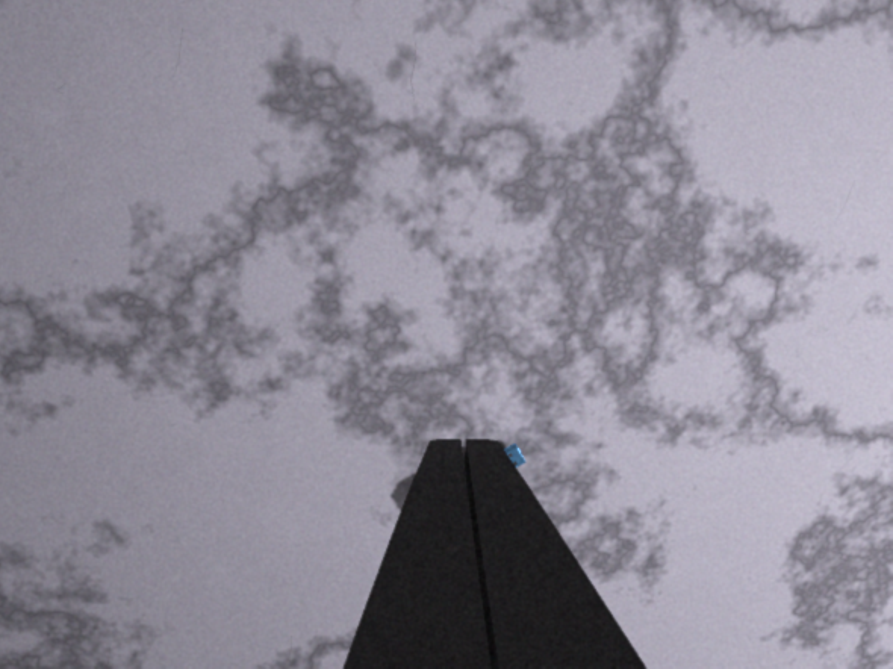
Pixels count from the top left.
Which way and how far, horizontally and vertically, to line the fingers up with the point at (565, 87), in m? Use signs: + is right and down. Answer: [0.035, -0.033]
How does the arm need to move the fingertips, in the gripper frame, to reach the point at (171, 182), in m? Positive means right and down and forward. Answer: [-0.075, -0.011, 0.099]
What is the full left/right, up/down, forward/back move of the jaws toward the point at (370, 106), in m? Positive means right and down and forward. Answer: [-0.020, -0.030, 0.109]
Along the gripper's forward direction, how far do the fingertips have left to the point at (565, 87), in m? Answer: 0.116
